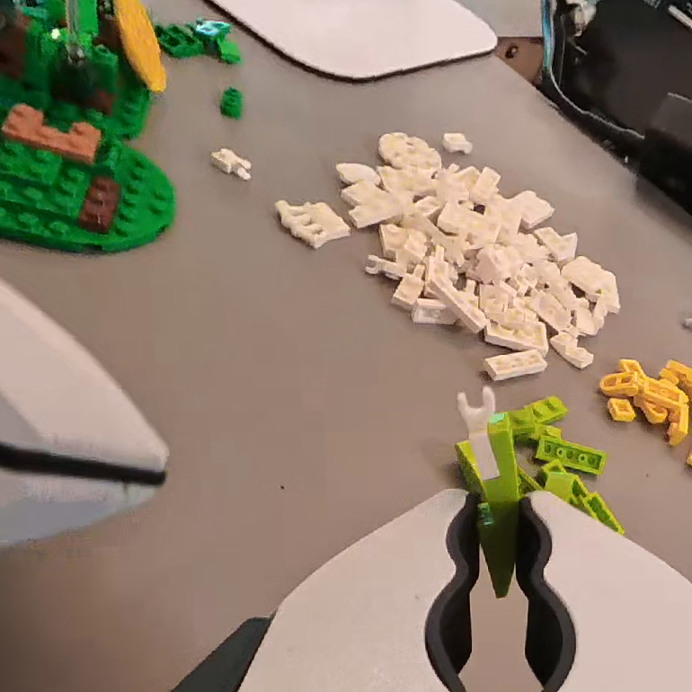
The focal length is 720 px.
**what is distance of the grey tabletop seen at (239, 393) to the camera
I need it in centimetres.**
~22.6 centimetres

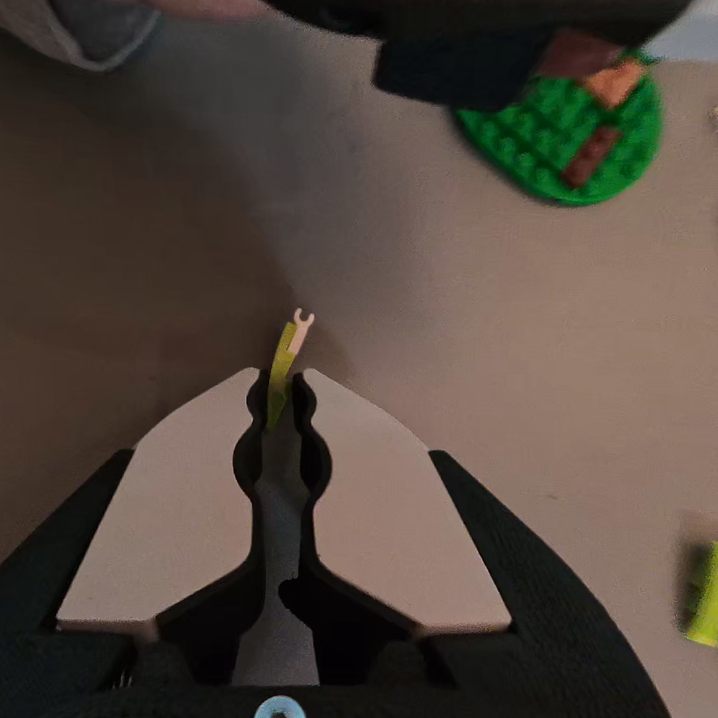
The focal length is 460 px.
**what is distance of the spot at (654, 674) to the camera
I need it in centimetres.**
~16.1 centimetres

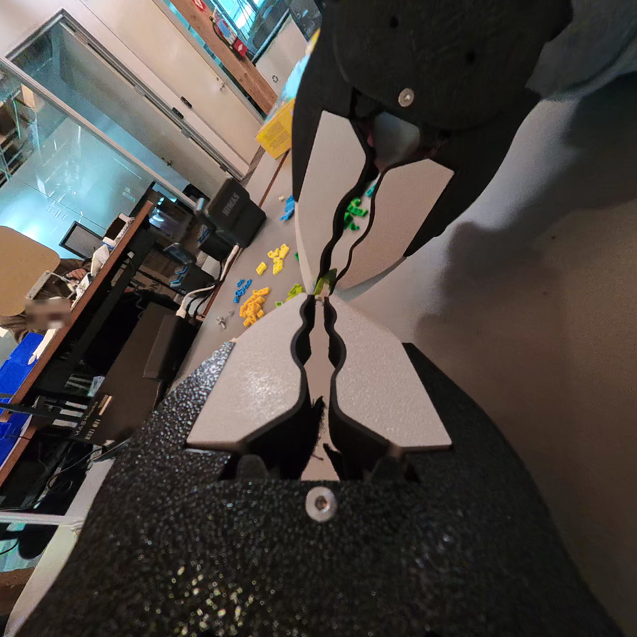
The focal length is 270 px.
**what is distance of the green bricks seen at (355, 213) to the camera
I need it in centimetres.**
~28.4 centimetres

